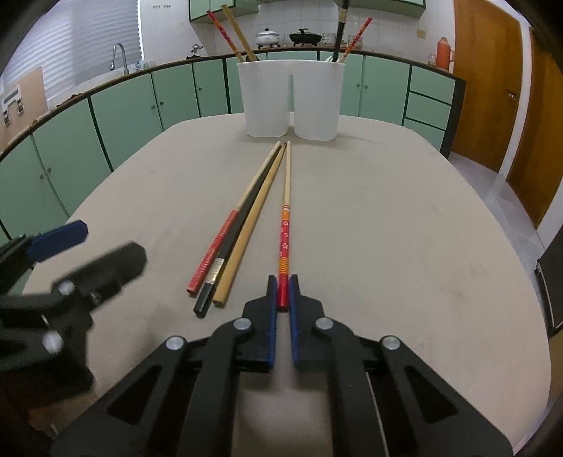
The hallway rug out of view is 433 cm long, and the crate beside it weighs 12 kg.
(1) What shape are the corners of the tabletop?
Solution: Rounded
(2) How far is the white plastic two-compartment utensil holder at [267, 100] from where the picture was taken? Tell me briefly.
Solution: Measured from the camera, the white plastic two-compartment utensil holder at [267, 100] is 27 cm away.
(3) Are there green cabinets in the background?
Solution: Yes, there are.
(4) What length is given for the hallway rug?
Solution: 433 cm
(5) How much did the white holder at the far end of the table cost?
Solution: The photo can't tell its price.
